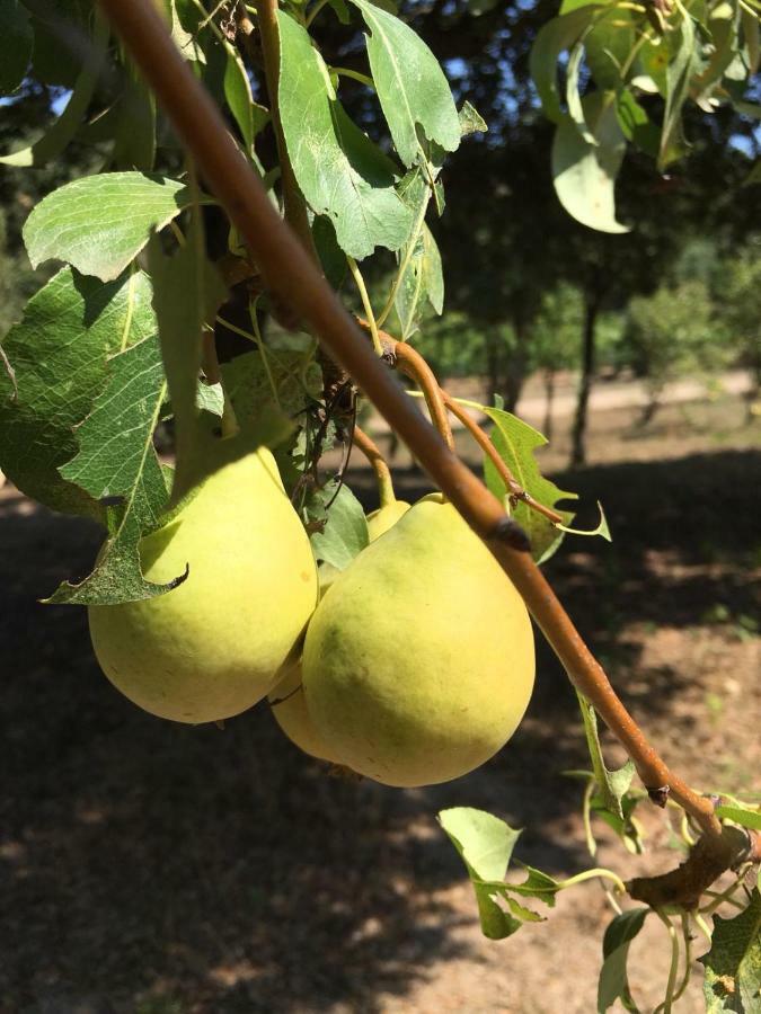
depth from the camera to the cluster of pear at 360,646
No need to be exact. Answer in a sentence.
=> From the viewpoint of this photo, the cluster of pear at 360,646 is 0.46 meters away.
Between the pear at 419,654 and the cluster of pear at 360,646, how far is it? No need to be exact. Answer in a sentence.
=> The 3D distance between the cluster of pear at 360,646 and the pear at 419,654 comes to 0.02 meters.
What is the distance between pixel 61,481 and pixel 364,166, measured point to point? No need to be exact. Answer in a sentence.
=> The segment joining pixel 61,481 and pixel 364,166 has a length of 0.15 meters.
